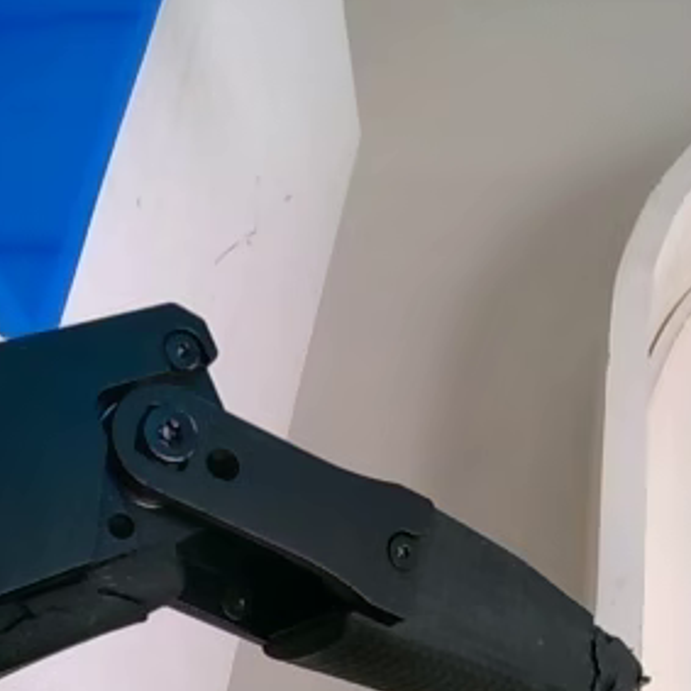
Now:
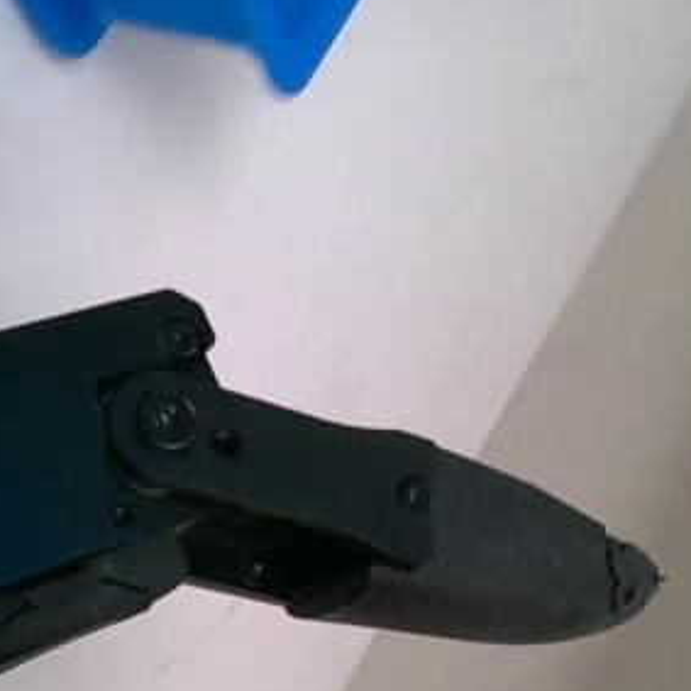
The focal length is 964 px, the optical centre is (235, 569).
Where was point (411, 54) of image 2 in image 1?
[139, 269]
